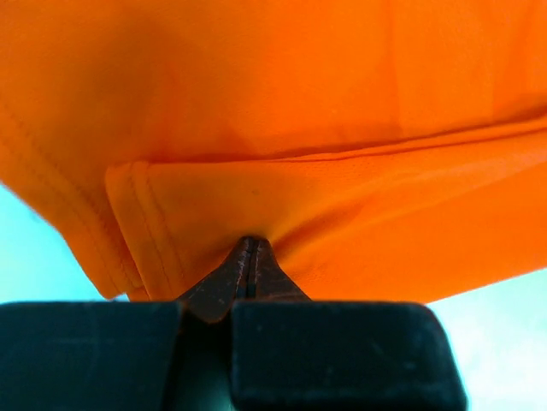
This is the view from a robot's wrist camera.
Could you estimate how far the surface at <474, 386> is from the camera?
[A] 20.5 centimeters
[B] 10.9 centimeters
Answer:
[A] 20.5 centimeters
